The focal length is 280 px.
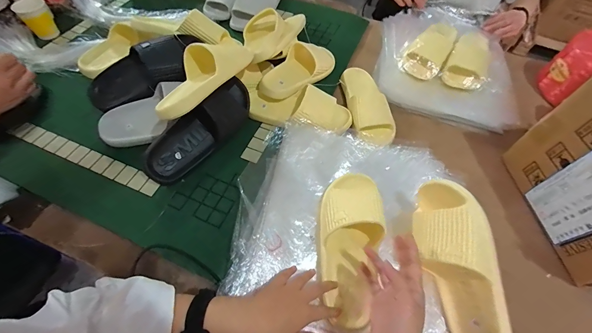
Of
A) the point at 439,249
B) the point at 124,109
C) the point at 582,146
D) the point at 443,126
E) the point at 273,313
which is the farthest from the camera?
the point at 443,126

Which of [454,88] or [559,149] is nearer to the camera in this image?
[559,149]

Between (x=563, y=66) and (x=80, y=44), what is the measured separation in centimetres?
119.9

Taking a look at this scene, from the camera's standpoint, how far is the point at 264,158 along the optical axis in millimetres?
576

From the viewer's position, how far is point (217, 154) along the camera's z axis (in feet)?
1.914

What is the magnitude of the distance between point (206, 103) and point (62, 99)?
365mm

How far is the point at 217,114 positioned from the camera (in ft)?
1.929

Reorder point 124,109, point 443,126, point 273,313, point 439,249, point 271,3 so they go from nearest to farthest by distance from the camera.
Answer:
point 273,313 → point 439,249 → point 124,109 → point 443,126 → point 271,3

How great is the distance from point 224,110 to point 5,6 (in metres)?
0.661

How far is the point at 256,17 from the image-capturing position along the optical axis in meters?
0.688

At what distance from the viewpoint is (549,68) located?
73.9cm

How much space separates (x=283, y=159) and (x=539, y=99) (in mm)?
726

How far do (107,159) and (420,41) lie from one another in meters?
0.788

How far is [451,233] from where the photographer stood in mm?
410

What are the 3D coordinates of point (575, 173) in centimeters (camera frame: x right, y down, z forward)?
(47.2, 1.1, 47.6)

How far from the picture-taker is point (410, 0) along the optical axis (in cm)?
82.4

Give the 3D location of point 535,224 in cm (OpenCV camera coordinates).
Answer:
(46.7, 11.3, 55.2)

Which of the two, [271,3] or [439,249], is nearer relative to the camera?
[439,249]

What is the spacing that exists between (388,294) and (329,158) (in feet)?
0.917

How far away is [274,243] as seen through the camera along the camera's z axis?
47.4 centimetres

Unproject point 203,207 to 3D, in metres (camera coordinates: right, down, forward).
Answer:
(-0.174, 0.077, 0.533)

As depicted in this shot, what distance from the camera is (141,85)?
592 millimetres

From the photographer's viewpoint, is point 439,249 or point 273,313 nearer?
point 273,313
